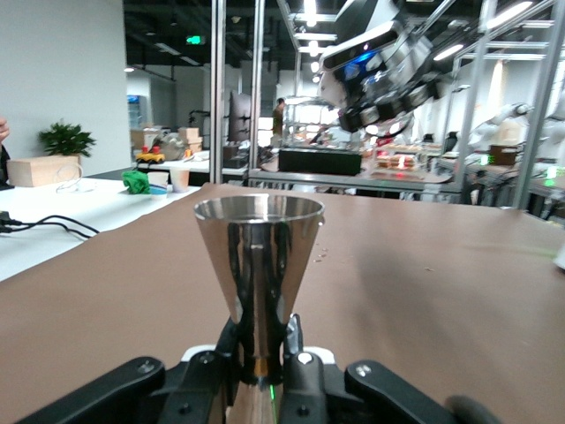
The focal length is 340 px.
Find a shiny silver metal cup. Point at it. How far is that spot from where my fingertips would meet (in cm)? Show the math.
Where the fingertips would meet: at (263, 345), depth: about 16.4 cm
Shiny silver metal cup: at (259, 236), depth: about 10.0 cm
Ahead = object depth - fingertip depth = 10.0 - 16.4 = -6.4 cm
Right of the fingertips: about 0.3 cm
Down from the fingertips: about -5.6 cm
Distance = sqrt(ahead^2 + right^2 + down^2) = sqrt((-6.4)^2 + 0.3^2 + (-5.6)^2) = 8.5 cm
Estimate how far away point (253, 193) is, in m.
1.297
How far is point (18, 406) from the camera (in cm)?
29.3
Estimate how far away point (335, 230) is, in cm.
86.7
